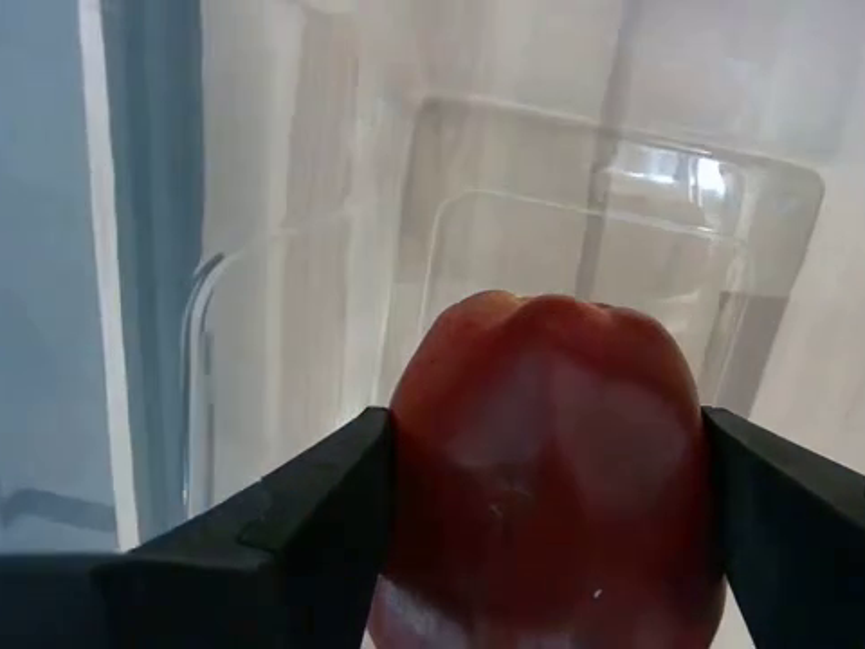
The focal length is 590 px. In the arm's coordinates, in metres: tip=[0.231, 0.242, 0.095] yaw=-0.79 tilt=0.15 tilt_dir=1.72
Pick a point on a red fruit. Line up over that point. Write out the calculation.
Red fruit: at (546, 471)
Going straight down, the gripper lands at: (547, 431)
Offset right in the picture ≈ 0.001 m
Offset up in the picture ≈ 0.004 m
Picture right, in the arm's axes = (cos(yaw), sin(yaw)) = (cos(-0.79), sin(-0.79)) = (0.704, -0.710)
Picture up, in the arm's axes = (-sin(yaw), cos(yaw)) = (0.710, 0.704)
Move = offset right × picture right + offset up × picture up = 0.001 × (0.704, -0.710) + 0.004 × (0.710, 0.704) = (0.004, 0.002) m
Target = tip + move = (0.231, 0.242) + (0.004, 0.002) = (0.235, 0.244) m
Length of the move = √(0.004² + 0.002²) = 0.004 m
Lined up before moving (within 0.02 m)? 0.004 < 0.02, so yes
